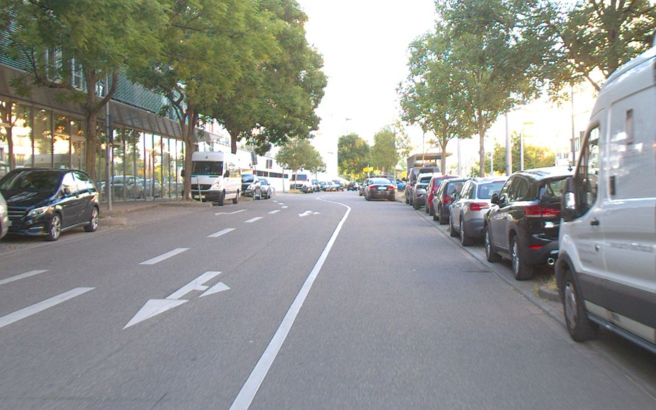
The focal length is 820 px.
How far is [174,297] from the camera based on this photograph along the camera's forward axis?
1077 centimetres

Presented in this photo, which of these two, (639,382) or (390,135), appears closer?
(639,382)

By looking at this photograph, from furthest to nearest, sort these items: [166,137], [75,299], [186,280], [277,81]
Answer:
[166,137] > [277,81] > [186,280] > [75,299]

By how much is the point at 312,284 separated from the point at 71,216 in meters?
9.64

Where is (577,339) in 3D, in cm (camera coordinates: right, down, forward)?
(243, 126, 796)

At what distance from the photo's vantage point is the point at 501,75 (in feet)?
34.2

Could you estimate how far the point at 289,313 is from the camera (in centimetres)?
946

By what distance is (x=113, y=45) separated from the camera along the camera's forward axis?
53.8 ft

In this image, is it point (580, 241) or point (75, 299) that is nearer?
point (580, 241)

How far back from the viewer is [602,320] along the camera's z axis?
23.3ft

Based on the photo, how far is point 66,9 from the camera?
14.3m

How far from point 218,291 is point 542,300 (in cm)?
429

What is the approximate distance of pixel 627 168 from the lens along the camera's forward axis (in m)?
6.20

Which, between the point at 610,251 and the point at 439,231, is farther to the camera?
the point at 439,231

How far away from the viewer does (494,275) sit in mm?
13239

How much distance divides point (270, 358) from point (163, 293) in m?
4.05

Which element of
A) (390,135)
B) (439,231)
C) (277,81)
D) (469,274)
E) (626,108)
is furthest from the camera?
(390,135)

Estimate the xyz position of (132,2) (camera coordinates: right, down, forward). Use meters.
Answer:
(-3.17, -3.13, 13.44)

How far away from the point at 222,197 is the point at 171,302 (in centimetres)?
2978

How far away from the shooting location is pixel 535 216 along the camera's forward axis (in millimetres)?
11761

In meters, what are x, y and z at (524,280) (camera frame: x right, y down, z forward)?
(2.93, 1.08, 12.14)

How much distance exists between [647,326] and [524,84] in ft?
21.6

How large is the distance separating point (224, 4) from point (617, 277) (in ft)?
53.3
